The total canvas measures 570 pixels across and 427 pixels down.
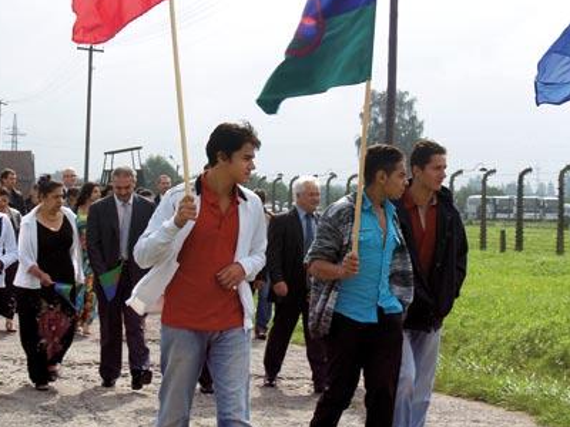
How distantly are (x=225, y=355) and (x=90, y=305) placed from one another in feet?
31.7

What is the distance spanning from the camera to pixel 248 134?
6152 millimetres

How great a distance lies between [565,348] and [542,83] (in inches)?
198

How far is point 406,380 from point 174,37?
2322 mm

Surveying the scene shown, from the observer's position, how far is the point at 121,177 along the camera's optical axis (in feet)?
36.9

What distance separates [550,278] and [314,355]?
9.87m

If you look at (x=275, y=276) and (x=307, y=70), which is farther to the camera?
(x=275, y=276)

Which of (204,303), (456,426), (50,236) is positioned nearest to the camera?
(204,303)

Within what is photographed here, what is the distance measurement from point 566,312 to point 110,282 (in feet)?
17.6

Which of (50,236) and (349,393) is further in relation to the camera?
(50,236)

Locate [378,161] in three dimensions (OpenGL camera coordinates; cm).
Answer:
(50, 28, -685)

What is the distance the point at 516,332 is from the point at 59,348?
502 cm

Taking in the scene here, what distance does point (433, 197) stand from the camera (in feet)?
24.0

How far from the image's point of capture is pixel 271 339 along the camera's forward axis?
11620 millimetres

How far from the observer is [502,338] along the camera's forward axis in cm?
1341

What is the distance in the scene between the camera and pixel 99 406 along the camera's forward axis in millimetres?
9727

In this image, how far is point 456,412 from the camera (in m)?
10.0

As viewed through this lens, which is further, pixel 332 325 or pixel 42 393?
pixel 42 393

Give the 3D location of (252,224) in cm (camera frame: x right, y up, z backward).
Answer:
(-16, -5, -626)

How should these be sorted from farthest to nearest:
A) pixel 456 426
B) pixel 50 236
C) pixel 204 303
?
pixel 50 236, pixel 456 426, pixel 204 303

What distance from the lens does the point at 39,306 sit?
10.8 m

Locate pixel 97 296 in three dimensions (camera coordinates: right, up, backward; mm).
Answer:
(-1673, -744, -11317)

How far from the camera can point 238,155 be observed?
6102 millimetres
